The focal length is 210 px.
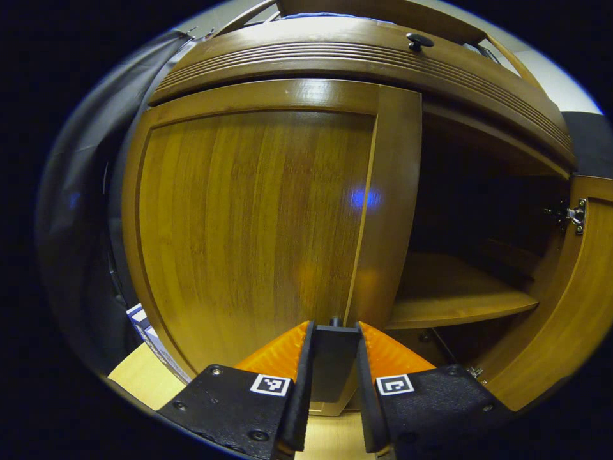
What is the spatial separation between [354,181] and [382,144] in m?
0.034

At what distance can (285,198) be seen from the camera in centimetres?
13.2

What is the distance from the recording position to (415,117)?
0.339 feet

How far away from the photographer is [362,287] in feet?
0.444

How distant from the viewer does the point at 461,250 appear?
372mm

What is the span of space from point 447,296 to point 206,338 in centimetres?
28.1

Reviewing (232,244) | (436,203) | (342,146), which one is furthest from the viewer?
(436,203)

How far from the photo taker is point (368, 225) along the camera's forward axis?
12.6 centimetres

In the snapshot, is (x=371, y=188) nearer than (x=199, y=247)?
Yes

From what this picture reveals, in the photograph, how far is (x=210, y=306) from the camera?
0.527 ft

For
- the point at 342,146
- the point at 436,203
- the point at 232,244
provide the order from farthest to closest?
1. the point at 436,203
2. the point at 232,244
3. the point at 342,146

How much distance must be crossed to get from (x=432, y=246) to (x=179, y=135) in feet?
1.659

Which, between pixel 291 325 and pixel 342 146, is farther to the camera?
pixel 291 325

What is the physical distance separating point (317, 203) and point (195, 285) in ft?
0.439

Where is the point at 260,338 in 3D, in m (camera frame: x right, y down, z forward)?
(-0.047, 0.114, 0.163)

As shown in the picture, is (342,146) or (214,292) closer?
(342,146)

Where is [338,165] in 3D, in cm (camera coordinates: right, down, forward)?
(1.9, -4.6, 12.3)

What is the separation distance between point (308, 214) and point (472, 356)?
45.2cm

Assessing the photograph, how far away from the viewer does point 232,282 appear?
0.495ft

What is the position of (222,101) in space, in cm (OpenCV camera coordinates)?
(-6.9, -10.9, 11.7)

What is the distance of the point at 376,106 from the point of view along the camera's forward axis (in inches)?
4.17

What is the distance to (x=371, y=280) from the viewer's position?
0.133m
